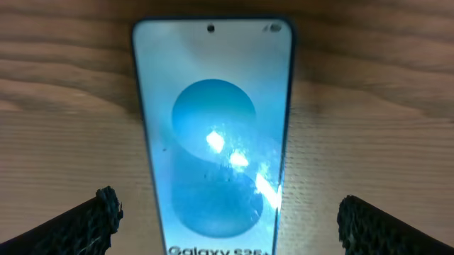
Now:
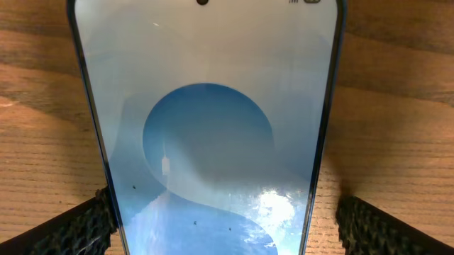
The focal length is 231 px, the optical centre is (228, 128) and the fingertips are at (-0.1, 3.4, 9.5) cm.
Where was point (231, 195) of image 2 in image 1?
[229, 155]
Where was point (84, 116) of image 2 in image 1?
[133, 102]
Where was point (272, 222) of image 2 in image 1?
[257, 174]
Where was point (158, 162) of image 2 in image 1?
[181, 131]
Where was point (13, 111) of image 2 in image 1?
[84, 99]
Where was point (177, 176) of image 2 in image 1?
[192, 141]
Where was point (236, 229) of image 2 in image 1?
[233, 180]
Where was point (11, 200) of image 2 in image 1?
[79, 163]
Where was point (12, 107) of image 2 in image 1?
[84, 96]
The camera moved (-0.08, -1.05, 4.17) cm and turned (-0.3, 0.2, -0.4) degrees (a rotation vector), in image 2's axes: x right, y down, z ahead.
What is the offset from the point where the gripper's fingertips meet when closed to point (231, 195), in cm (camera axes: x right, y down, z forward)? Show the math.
In image 1: (229, 155)
Lens distortion: small
Corrected for the turn = (229, 155) rotated by (0.3, -0.2, 0.4) degrees = (228, 154)
Shift in y = 154 - 195 = -41 px
Pixels from centre = 154 - 128 = 26 px
Depth = (focal length × move down - pixels from centre × move ahead) / shift = (231 × (-1.05) - 26 × 4.17) / (-41) = (-242.55 - 108.42) / (-41) = -350.97 / (-41) = 8.6 cm
Right of the camera = (x - centre x) × depth / focal length = (231 - 228) × 8.6 / 231 = 0.1 cm
Down from the camera = (y - centre y) × depth / focal length = (195 - 128) × 8.6 / 231 = 2.5 cm
Offset = (right, down, depth) - fingertips = (0.1, 2.5, 8.6) - (-0.1, 3.4, 9.5) = (0.2, -0.9, -0.9) cm
If I closed now, would that point be between the fingertips? maybe
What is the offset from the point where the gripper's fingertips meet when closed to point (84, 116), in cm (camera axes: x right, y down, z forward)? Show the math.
In image 1: (133, 102)
Lens distortion: small
Corrected for the turn = (133, 102) rotated by (0.3, -0.2, 0.4) degrees = (132, 100)
Shift in x = 132 - 84 = 48 px
Pixels from centre = 132 - 228 = -96 px
Depth = (focal length × move right - pixels from centre × move ahead) / shift = (231 × (-0.08) - (-96) × 4.17) / 48 = (-18.48 - (-400.32)) / 48 = 381.84 / 48 = 8.0 cm
Right of the camera = (x - centre x) × depth / focal length = (84 - 228) × 8.0 / 231 = -5.0 cm
Down from the camera = (y - centre y) × depth / focal length = (116 - 128) × 8.0 / 231 = -0.4 cm
Offset = (right, down, depth) - fingertips = (-5.0, -0.4, 8.0) - (-0.1, 3.4, 9.5) = (-4.9, -3.8, -1.5) cm
If I closed now, would that point be between the fingertips? no
